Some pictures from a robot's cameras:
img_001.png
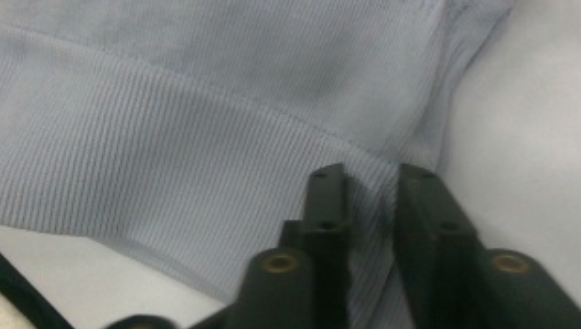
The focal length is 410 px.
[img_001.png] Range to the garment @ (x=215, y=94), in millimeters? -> 96
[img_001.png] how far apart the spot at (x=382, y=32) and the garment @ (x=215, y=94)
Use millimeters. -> 43
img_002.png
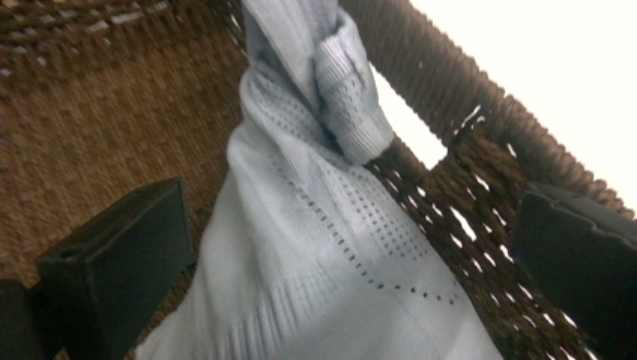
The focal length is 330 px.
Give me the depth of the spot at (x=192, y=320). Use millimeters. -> 126
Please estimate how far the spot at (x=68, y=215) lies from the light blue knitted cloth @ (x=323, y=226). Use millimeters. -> 147
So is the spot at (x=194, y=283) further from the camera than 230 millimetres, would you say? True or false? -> false
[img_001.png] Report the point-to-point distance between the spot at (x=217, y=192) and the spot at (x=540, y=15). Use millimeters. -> 137
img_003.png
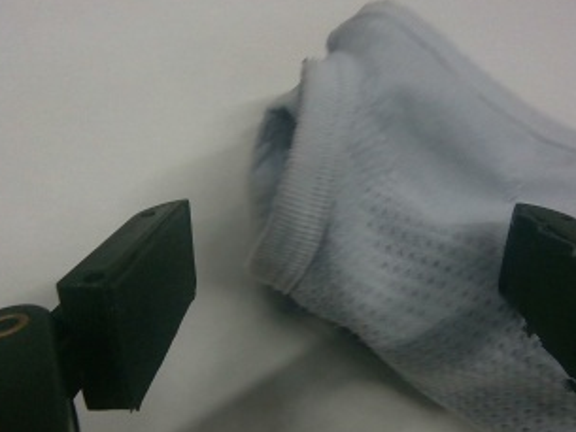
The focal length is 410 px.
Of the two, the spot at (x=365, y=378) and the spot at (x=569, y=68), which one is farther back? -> spot at (x=569, y=68)
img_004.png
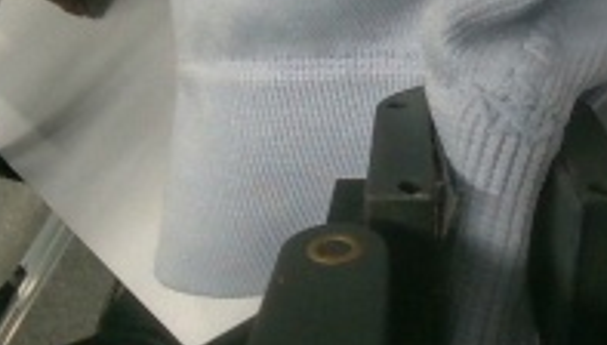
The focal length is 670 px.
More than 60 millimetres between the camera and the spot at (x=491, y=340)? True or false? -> true
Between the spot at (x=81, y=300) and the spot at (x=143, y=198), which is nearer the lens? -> spot at (x=143, y=198)
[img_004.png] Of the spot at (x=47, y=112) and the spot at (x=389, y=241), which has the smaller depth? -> spot at (x=389, y=241)
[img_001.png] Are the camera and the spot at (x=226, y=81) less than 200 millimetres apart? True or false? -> true
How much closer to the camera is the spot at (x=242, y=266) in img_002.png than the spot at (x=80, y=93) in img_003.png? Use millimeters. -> 48
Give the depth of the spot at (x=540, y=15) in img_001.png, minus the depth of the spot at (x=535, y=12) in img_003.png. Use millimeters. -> -150
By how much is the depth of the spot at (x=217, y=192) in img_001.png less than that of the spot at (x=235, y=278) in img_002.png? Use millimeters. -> 21
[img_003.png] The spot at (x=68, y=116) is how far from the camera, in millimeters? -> 165
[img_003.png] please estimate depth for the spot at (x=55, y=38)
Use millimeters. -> 186
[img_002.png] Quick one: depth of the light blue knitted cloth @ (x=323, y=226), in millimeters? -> 129
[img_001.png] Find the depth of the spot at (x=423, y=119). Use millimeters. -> 113
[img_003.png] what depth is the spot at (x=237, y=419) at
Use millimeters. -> 118
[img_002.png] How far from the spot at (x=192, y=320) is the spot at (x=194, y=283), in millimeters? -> 15
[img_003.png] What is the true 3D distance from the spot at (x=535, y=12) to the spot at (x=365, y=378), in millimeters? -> 312
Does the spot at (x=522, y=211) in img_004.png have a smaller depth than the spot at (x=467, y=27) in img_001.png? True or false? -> true
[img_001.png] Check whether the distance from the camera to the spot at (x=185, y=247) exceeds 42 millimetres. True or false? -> true
